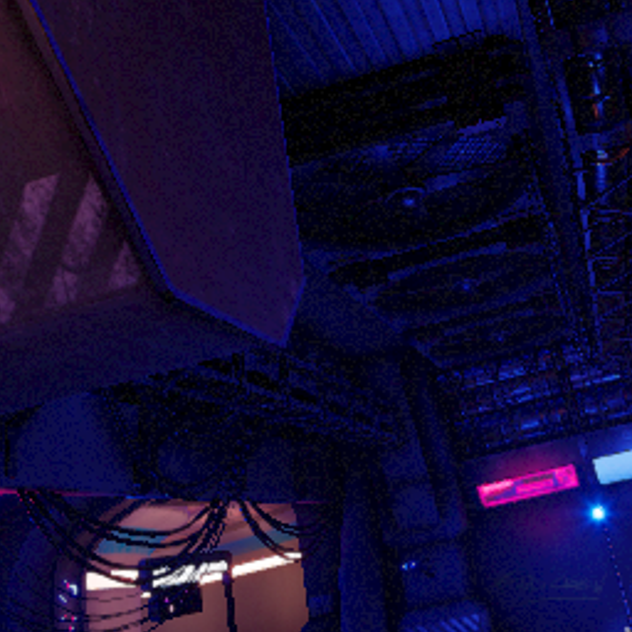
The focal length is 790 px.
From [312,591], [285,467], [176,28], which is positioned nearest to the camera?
[176,28]

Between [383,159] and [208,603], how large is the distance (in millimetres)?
71702

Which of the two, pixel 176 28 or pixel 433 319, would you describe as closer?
pixel 176 28

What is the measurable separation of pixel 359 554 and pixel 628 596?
10090mm

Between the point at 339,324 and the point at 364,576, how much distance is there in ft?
34.3

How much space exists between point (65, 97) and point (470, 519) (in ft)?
97.9

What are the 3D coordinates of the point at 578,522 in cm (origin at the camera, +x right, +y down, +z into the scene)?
(1034, 777, 3122)

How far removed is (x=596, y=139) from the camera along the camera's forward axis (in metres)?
9.58

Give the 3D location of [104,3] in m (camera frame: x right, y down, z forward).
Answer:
(-1.25, -1.89, 4.69)

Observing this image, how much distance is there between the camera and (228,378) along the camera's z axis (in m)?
16.1

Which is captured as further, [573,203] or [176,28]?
[573,203]

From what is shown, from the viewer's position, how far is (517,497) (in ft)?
105

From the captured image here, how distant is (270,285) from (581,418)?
1081 inches

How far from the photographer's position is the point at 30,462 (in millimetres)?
16504

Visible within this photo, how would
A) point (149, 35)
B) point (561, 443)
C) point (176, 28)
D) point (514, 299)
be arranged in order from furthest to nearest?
point (561, 443), point (514, 299), point (176, 28), point (149, 35)

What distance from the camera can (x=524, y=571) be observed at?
1244 inches

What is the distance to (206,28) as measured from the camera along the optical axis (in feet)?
20.4

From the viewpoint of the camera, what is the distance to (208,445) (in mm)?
21439

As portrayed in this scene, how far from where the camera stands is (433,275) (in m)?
19.2

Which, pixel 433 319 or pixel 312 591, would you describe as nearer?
pixel 433 319

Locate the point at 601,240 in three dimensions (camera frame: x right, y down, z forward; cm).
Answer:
(511, -137, 1351)

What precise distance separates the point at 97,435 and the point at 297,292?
508 inches

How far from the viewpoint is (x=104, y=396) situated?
18172mm
